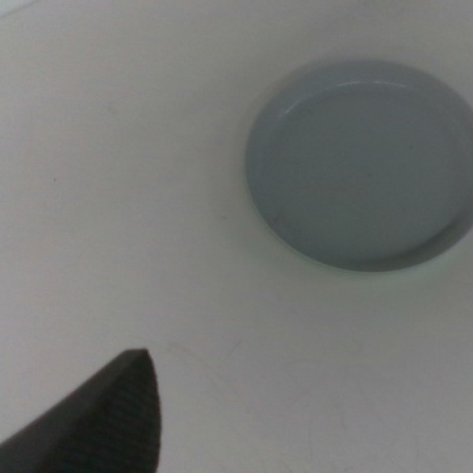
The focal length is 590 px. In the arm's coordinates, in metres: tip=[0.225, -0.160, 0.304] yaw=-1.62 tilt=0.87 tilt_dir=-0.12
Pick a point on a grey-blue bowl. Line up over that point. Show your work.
Grey-blue bowl: pixel (368, 166)
Spot straight below the gripper: below the picture
Gap right in the picture ≈ 0.053 m
Gap up in the picture ≈ 0.249 m
Picture right, in the arm's axes = (cos(yaw), sin(yaw)) = (cos(-1.62), sin(-1.62)) = (-0.049, -0.999)
Picture up, in the arm's axes = (-sin(yaw), cos(yaw)) = (0.999, -0.049)
Move = gap right × picture right + gap up × picture up = 0.053 × (-0.049, -0.999) + 0.249 × (0.999, -0.049) = (0.246, -0.065) m
Goal = tip + move = (0.225, -0.160) + (0.246, -0.065) = (0.471, -0.225) m
Length of the move = √(0.246² + (-0.065)²) = 0.254 m
Lined up to begin with (within 0.02 m)? 0.254 ≥ 0.02, so no
